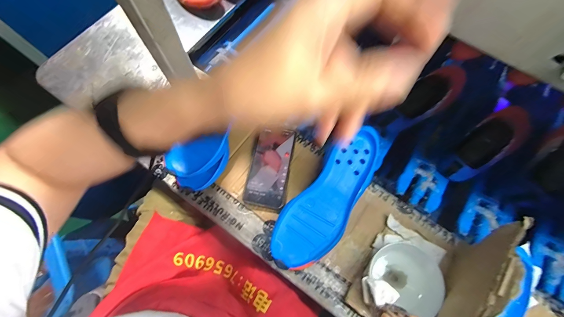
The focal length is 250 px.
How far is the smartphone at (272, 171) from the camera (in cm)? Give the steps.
Opposite edges: (274, 132), (261, 207)
Physical span across the view ≈ 14.7 cm
Apparent span = √((274 - 261)² + (207 - 132)²) = 76 px
Depth = focal length · physical span / apparent span = 250 · 14.7 / 76 = 48.4 cm
